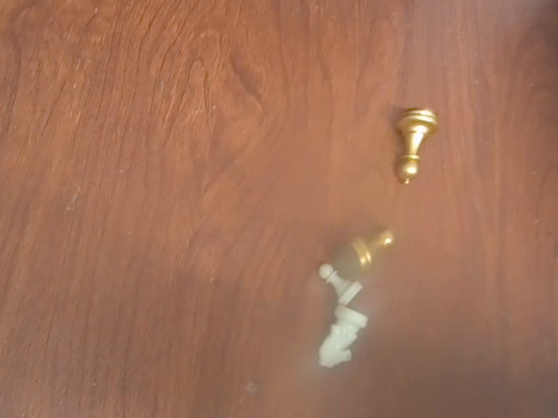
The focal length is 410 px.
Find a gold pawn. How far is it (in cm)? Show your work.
Pixel: (417, 125)
Edge pixels: (397, 170), (425, 109)
Apparent size = sqrt((425 - 397)**2 + (170 - 109)**2) = 67 px
Actual size ~ 4.0 cm
Depth = focal length * actual size / apparent size = 410 * 4.0 / 67 = 24.5 cm
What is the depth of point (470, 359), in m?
0.236
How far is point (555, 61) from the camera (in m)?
0.310
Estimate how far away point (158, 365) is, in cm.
20.4
